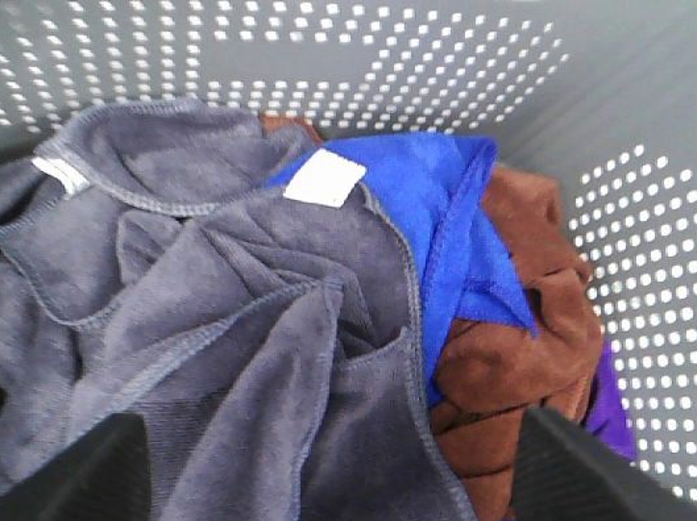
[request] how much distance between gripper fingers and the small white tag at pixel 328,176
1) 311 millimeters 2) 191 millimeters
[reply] 2)
